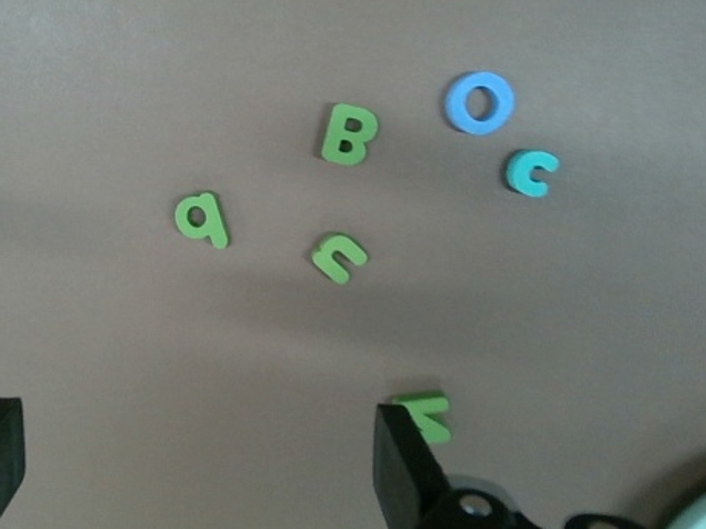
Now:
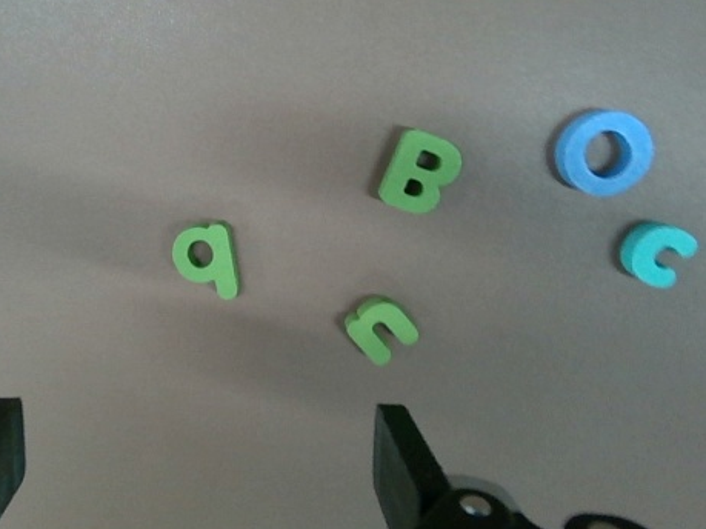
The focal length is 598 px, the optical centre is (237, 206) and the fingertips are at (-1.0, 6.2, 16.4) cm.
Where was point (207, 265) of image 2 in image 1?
[202, 225]
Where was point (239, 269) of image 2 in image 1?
[227, 225]
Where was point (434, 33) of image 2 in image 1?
[345, 32]
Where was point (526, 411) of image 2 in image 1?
[459, 306]
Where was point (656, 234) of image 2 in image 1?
[527, 158]
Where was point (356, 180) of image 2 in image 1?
[304, 146]
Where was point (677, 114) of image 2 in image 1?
[528, 68]
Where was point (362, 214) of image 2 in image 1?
[312, 171]
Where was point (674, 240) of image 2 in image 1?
[541, 160]
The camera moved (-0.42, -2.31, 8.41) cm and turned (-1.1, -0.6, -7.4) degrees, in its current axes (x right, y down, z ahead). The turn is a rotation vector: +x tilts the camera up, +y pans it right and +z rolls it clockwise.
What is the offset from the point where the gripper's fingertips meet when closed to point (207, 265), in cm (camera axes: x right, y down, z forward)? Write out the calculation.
Match in image 1: (202, 225)
Lens distortion: small
Corrected for the turn = (202, 225) rotated by (1.1, 0.6, 7.4) degrees = (207, 209)
Parallax in y = 209 - 265 = -56 px
Pixels from centre = 209 - 206 = 3 px
Depth = (focal length × move down - pixels from centre × move ahead) / parallax = (598 × (-2.31) - 3 × 8.41) / (-56) = (-1381.38 - 25.23) / (-56) = -1406.61 / (-56) = 25.1 cm
Right of the camera = (x - centre x) × depth / focal length = (207 - 237) × 25.1 / 598 = -1.3 cm
Down from the camera = (y - centre y) × depth / focal length = (265 - 206) × 25.1 / 598 = 2.5 cm
From the fingertips = (right, down, depth) - fingertips = (-1.3, 2.5, 25.1) - (-1.0, 6.2, 16.4) = (-0.3, -3.7, 8.7) cm
Between the fingers? no
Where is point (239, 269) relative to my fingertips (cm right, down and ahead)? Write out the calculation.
Match in image 1: (227, 225)
Lens distortion: small
Corrected for the turn = (227, 225) rotated by (1.1, 0.6, 7.4) degrees = (232, 213)
Parallax in y = 213 - 269 = -56 px
Pixels from centre = 213 - 206 = 7 px
Depth = (focal length × move down - pixels from centre × move ahead) / parallax = (598 × (-2.31) - 7 × 8.41) / (-56) = (-1381.38 - 58.87) / (-56) = -1440.25 / (-56) = 25.7 cm
Right of the camera = (x - centre x) × depth / focal length = (239 - 237) × 25.7 / 598 = 0.1 cm
Down from the camera = (y - centre y) × depth / focal length = (269 - 206) × 25.7 / 598 = 2.7 cm
From the fingertips = (right, down, depth) - fingertips = (0.1, 2.7, 25.7) - (-1.0, 6.2, 16.4) = (1.1, -3.5, 9.3) cm
Between the fingers? no
